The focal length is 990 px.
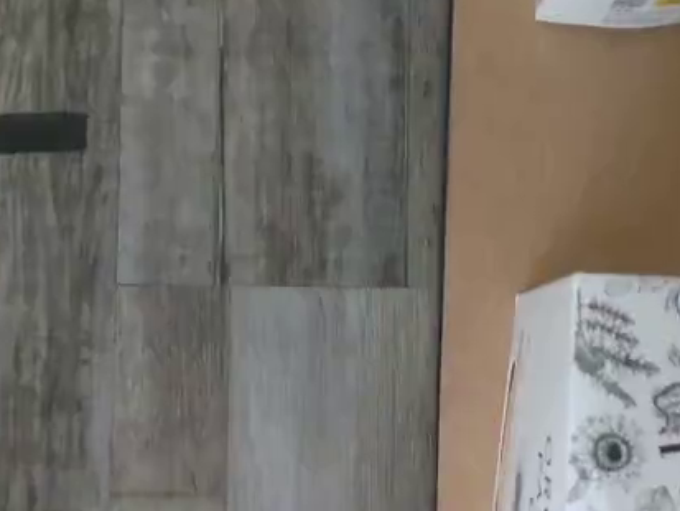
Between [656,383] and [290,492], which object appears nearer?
[656,383]

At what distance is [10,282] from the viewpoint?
18.57 inches

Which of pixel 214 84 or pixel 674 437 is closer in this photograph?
pixel 674 437

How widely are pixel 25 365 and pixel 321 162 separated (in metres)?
0.17

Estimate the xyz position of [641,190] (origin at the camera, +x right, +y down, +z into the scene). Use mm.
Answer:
(115, -25, 374)

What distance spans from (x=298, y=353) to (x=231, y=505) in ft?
0.25

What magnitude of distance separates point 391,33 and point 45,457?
9.90 inches

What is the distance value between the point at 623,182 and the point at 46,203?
263 millimetres

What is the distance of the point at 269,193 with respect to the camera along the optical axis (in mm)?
463

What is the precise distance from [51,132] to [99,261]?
64mm

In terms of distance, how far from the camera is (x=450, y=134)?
38.6 centimetres

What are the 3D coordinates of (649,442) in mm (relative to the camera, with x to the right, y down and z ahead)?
(61, 37, 191)

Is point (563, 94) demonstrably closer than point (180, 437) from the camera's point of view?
Yes

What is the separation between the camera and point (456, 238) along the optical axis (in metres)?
0.38

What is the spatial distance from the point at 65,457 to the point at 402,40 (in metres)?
0.25

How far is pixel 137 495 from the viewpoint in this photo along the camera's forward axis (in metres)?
0.46

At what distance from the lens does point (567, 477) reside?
196 millimetres

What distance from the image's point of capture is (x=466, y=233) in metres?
0.38

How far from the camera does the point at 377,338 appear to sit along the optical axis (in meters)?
0.45

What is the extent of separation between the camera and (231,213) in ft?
1.52

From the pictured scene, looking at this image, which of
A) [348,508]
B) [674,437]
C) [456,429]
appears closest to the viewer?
[674,437]

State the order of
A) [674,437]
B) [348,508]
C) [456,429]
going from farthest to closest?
[348,508] > [456,429] > [674,437]

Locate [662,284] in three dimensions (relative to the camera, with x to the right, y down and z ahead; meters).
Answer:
(0.064, 0.006, 0.195)
